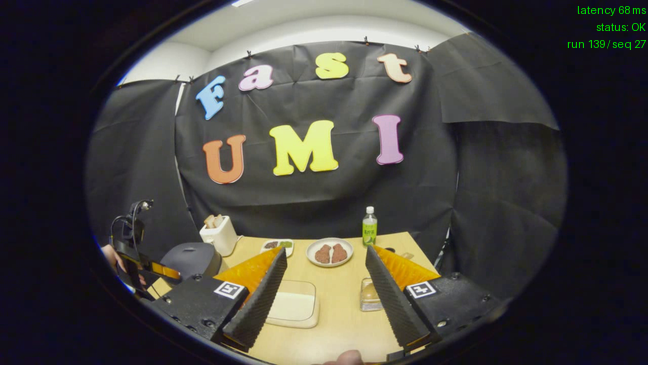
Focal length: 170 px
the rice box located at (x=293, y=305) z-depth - 35.8 cm
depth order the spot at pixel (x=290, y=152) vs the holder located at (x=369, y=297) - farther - The spot at pixel (x=290, y=152)
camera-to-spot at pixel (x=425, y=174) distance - 82.5 cm
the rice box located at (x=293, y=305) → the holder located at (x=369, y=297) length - 23.1 cm
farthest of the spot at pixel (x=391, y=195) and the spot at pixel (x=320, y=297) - The spot at pixel (x=391, y=195)
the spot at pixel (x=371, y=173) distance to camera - 85.2 cm
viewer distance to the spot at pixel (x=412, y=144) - 81.2 cm
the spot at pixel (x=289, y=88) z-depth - 76.7 cm
